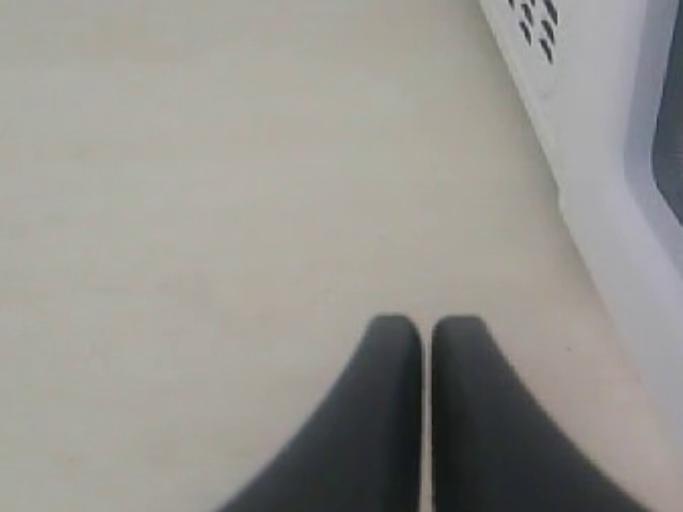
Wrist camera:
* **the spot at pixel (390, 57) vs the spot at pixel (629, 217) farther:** the spot at pixel (390, 57)
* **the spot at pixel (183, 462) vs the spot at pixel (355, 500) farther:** the spot at pixel (183, 462)
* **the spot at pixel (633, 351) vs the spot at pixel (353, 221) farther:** the spot at pixel (353, 221)
